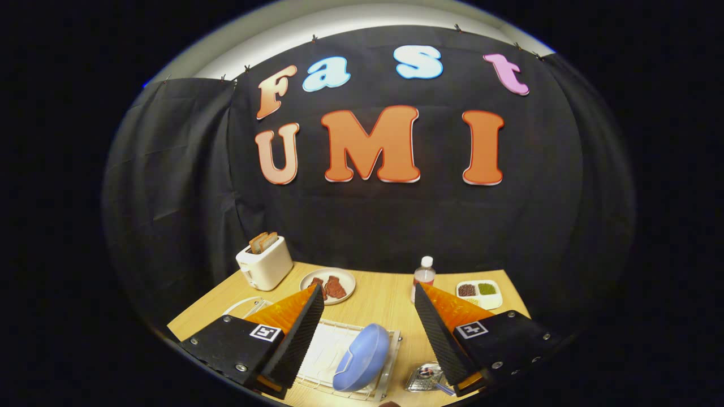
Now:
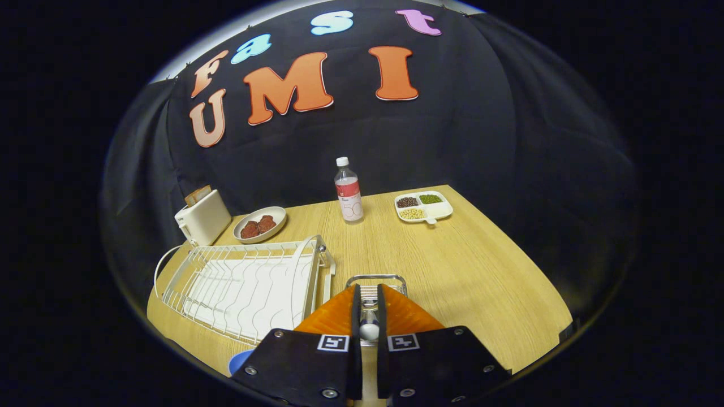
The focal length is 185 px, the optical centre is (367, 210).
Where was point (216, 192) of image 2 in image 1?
[282, 240]
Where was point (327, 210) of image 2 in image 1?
[393, 285]
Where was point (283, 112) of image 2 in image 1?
[365, 176]
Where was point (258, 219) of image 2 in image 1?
[324, 278]
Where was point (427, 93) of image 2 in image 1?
[509, 176]
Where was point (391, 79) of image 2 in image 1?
[480, 158]
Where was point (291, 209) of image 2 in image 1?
[357, 274]
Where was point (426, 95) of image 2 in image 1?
[508, 179]
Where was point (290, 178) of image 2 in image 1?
[360, 241]
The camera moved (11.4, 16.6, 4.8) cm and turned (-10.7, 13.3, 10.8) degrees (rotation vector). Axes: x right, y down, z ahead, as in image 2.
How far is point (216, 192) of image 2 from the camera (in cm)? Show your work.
Same point in image 1: (282, 240)
Lens distortion: too large to triangulate
Depth by eye ≈ 50.0 cm
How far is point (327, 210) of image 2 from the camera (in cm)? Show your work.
Same point in image 1: (393, 285)
Lens distortion: too large to triangulate
Depth by eye ≈ 56.0 cm
